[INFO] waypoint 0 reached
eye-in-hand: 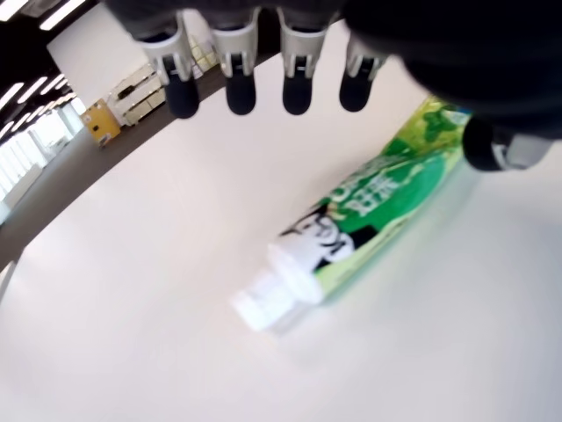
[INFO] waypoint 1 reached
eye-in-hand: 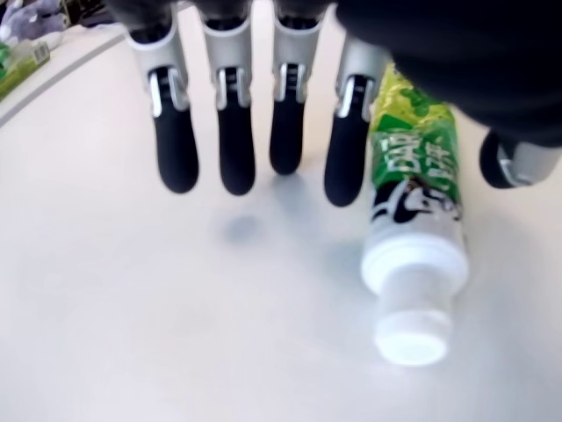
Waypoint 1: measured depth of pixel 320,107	7.7 inches.
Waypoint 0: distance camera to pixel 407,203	4.6 inches.
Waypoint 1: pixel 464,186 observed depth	5.6 inches.
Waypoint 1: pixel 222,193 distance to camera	6.2 inches.
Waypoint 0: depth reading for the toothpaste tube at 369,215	4.4 inches.
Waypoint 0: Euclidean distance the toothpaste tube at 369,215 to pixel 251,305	1.8 inches.
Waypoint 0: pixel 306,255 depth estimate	4.2 inches.
